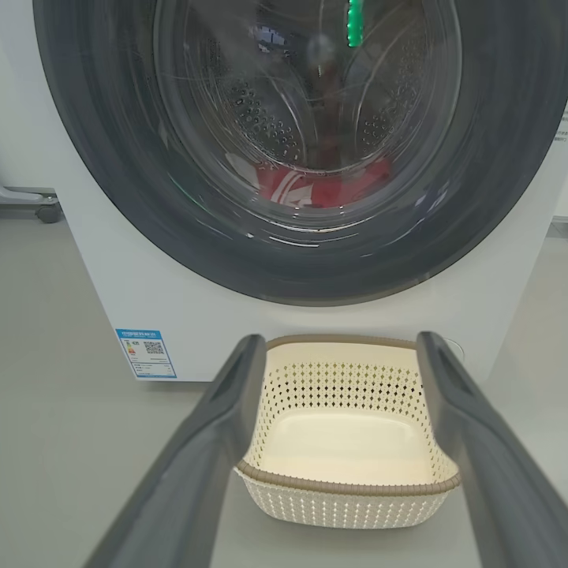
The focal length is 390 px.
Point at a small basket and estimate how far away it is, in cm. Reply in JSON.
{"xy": [346, 468], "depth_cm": 49.3}
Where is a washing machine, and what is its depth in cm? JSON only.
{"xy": [300, 152], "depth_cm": 43.4}
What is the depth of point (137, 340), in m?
0.51
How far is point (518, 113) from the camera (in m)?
0.33
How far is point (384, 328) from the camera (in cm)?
50.6
